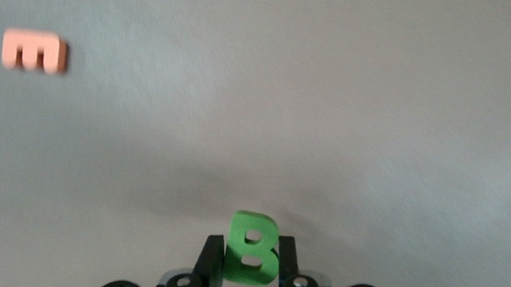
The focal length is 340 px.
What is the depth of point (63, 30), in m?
0.196
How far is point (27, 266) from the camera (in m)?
0.199
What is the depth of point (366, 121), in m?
0.207
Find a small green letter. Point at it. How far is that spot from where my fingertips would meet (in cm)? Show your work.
Where the fingertips would meet: at (250, 266), depth ≈ 16.4 cm
Small green letter: at (254, 248), depth ≈ 14.7 cm
Ahead = object depth - fingertip depth = 14.7 - 16.4 = -1.7 cm
Right of the fingertips ≈ 0.3 cm
Down from the fingertips ≈ -1.4 cm
Distance = √(ahead² + right² + down²) = √((-1.7)² + 0.3² + (-1.4)²) = 2.2 cm
